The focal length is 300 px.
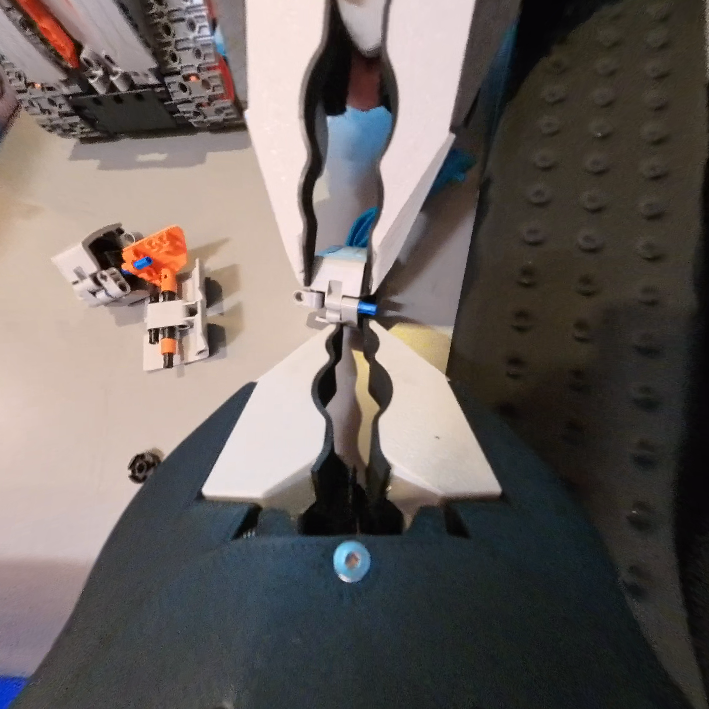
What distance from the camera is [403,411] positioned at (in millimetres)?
83

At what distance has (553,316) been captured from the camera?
0.428 feet

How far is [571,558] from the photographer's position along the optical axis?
5.3 centimetres

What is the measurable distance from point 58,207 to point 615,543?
0.38 metres

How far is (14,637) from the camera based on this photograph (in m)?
0.15

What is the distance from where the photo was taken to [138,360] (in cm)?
18.3

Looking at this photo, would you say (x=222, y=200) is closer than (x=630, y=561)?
No

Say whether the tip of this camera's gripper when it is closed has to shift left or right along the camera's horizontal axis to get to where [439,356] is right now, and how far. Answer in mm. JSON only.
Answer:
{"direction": "right", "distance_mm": 44}

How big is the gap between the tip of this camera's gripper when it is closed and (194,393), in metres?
0.10

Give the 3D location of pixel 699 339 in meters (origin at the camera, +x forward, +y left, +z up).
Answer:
(0.119, -0.137, 0.006)

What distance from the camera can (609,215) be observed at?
0.14 metres

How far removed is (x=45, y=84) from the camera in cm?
19.6

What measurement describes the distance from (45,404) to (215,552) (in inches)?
8.46

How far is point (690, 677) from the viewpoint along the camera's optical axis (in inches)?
3.72

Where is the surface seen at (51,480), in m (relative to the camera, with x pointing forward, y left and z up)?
(0.171, 0.175, -0.072)

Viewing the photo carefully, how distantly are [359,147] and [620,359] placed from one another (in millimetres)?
190

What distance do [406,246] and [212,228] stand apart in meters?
0.13

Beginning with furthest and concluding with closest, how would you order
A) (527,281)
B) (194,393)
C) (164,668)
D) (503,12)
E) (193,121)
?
(193,121) → (194,393) → (527,281) → (503,12) → (164,668)

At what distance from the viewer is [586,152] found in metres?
0.15

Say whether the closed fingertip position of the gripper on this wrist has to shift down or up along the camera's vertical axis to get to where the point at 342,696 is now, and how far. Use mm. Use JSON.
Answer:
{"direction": "down", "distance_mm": 58}

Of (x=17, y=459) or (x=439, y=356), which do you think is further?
(x=17, y=459)

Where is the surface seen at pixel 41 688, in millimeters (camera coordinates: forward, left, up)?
(40, 42, -45)

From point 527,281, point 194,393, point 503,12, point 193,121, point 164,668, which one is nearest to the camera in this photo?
point 164,668

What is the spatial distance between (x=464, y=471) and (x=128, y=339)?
20.9 cm

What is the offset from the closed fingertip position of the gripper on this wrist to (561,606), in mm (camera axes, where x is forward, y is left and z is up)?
(-107, -31, -53)

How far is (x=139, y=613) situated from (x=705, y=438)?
17.5 centimetres

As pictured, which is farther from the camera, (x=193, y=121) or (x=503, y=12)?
(x=193, y=121)
